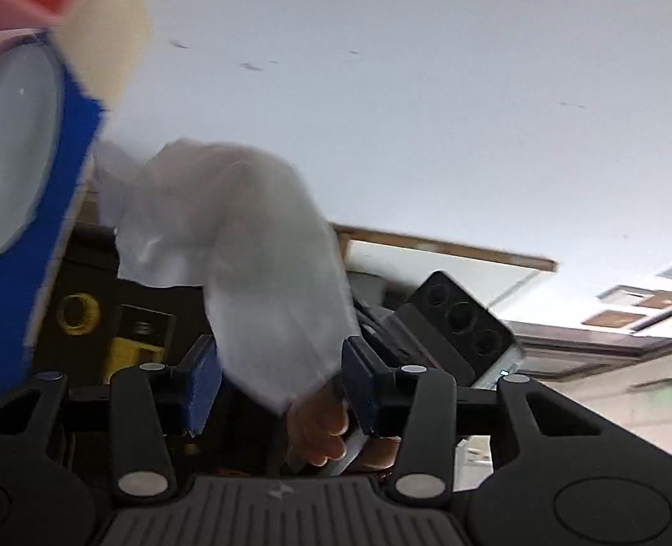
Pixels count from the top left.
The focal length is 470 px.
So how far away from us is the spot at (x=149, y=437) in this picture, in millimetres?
70mm
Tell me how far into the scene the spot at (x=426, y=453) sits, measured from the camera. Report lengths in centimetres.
7.3cm
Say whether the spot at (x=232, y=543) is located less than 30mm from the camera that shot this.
No
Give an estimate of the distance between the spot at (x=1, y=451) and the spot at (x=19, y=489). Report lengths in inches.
0.4in
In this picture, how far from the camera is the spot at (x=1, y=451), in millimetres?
58mm
